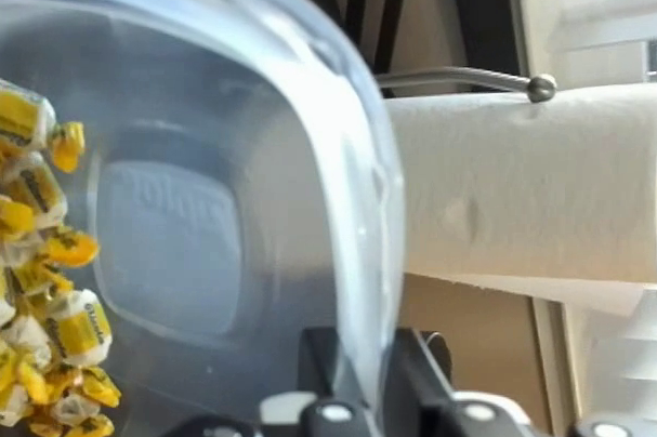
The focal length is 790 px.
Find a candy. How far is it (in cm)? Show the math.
Pixel: (76, 319)
Edge pixels: (62, 294), (99, 362)
Size in the image = sqrt((99 - 62)^2 + (362 - 294)^2) = 77 px
Actual size: about 1.9 cm
Distance from the camera = focal length * actual size / size in the image = 790 * 1.9 / 77 = 19.5 cm
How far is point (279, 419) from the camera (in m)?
0.140
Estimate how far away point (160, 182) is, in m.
0.192
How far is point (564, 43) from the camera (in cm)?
87.7
